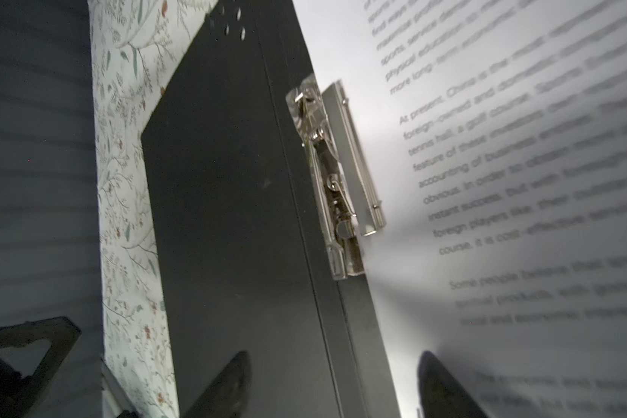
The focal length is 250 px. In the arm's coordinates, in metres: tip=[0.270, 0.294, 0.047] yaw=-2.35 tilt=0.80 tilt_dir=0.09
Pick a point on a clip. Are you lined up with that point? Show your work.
Clip: at (339, 173)
Where the gripper would land if lowered vertically: (376, 335)
Error right in the picture ≈ -0.017 m
Error up in the picture ≈ 0.073 m
Picture right, in the arm's axes = (cos(yaw), sin(yaw)) = (cos(-2.35), sin(-2.35)) = (-0.703, -0.711)
Picture up, in the arm's axes = (-sin(yaw), cos(yaw)) = (0.711, -0.703)
Move = error right · picture right + error up · picture up = -0.017 · (-0.703, -0.711) + 0.073 · (0.711, -0.703) = (0.064, -0.039) m
Target = tip + move = (0.270, 0.294) + (0.064, -0.039) = (0.334, 0.255) m
Length of the move = √(0.064² + (-0.039)²) = 0.075 m
Lined up (within 0.02 m)? 0.075 ≥ 0.02, so no
